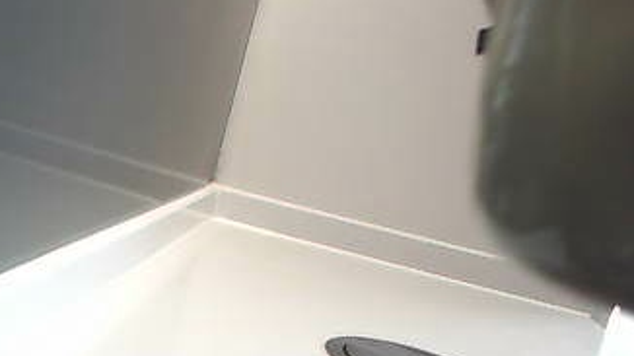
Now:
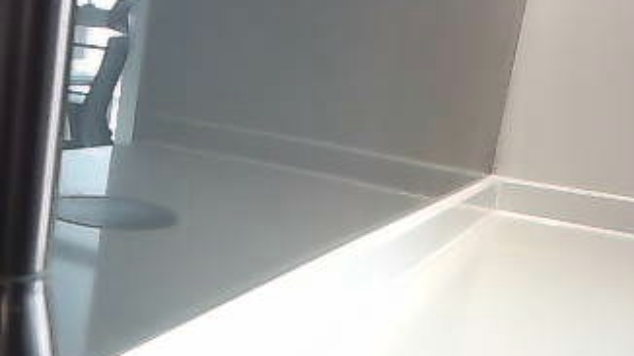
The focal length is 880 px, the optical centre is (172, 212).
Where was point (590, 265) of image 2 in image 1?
[289, 273]
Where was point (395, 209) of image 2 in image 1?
[118, 211]
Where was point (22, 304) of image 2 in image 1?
out of view
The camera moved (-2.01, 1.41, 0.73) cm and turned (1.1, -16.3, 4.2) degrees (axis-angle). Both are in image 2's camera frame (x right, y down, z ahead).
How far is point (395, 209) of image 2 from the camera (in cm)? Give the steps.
In image 1: (118, 211)
Lens distortion: small
Without the rotation = (118, 211) rotated by (-1.1, 16.3, -4.2) degrees = (372, 223)
Shift in x = 372 − 395 = -23 px
Pixels from centre = 372 − 172 = 200 px
Depth = (focal length × move right − pixels from centre × move ahead) ÷ shift = (880 × (-2.01) − 200 × 0.73) ÷ (-23) = (-1768.8 − 146) ÷ (-23) = -1914.8 ÷ (-23) = 83.3 cm
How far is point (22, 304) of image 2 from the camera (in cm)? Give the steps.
In image 1: out of view, so can't triangulate
Estimated depth ≈ 18.8 cm
